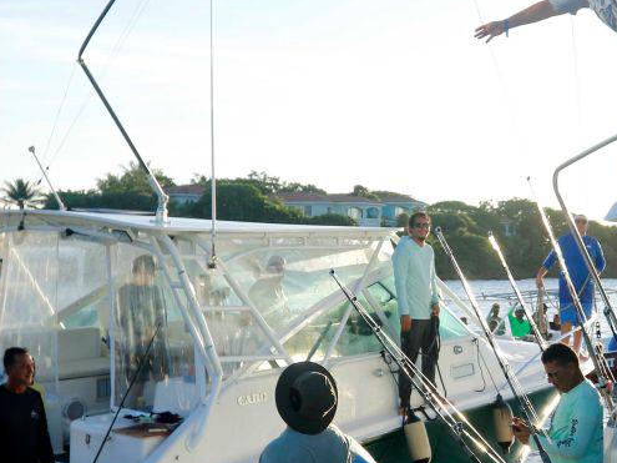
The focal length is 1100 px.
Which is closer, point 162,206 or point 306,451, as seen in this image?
point 306,451

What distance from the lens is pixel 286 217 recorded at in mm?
60049

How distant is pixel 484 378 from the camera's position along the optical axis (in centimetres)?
1103

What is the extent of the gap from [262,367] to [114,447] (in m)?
1.27

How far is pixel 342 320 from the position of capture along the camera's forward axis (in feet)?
31.9

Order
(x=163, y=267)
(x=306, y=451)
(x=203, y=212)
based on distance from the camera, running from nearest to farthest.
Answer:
(x=306, y=451), (x=163, y=267), (x=203, y=212)

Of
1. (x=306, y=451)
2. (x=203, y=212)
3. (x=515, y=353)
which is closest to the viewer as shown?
(x=306, y=451)

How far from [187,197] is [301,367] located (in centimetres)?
7132

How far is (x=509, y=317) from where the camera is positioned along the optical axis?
15712 millimetres

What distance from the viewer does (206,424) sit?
27.8 ft

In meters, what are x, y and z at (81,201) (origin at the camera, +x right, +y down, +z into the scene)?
(-12.66, -1.63, 64.73)

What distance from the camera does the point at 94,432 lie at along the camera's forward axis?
8.80 metres

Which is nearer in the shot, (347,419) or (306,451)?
(306,451)

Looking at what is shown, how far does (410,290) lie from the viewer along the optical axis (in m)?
9.96

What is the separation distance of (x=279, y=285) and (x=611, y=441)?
13.8 feet

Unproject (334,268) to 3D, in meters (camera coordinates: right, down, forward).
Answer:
(0.24, 0.34, 10.08)

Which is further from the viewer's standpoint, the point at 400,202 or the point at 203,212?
the point at 400,202

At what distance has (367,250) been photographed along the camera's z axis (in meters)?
10.2

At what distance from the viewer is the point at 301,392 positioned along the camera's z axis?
487 centimetres

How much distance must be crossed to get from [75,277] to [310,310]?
206cm

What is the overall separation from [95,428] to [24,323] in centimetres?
156

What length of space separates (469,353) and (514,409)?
765 millimetres

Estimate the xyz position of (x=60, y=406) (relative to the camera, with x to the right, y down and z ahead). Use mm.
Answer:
(-2095, 1499, 9719)
